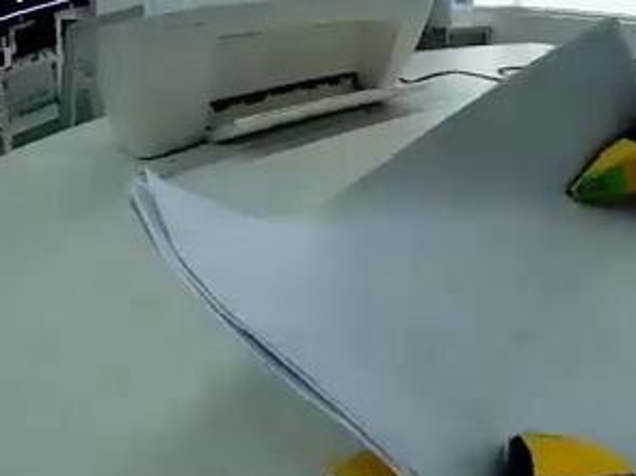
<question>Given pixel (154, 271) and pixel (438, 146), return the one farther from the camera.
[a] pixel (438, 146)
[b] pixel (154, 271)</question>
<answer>b</answer>
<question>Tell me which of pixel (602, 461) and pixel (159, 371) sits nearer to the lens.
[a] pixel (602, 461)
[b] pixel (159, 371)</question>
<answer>a</answer>
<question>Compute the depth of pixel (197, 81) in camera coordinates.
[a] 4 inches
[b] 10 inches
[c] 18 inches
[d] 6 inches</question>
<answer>c</answer>
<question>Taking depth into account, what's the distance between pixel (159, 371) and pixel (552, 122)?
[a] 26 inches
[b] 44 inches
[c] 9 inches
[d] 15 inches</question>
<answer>c</answer>
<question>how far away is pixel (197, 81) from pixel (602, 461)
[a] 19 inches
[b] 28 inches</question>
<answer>a</answer>
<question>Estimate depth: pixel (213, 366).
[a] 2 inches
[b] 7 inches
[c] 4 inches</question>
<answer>b</answer>
